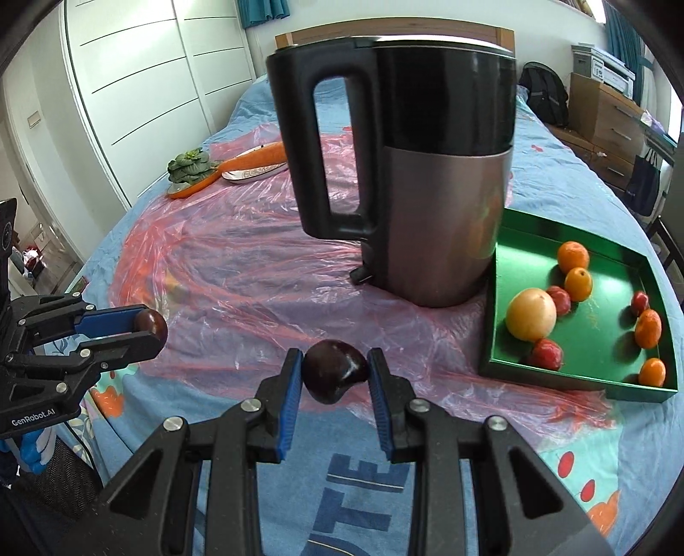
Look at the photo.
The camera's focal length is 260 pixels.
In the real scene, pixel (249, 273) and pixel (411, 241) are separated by 200 millimeters, point to point.
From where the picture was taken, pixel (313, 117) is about 133 millimeters away.
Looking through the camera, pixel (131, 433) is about 195 millimeters away.
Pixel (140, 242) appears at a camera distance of 421 millimeters.
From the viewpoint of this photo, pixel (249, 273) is 315 millimeters away.
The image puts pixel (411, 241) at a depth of 208 millimeters.
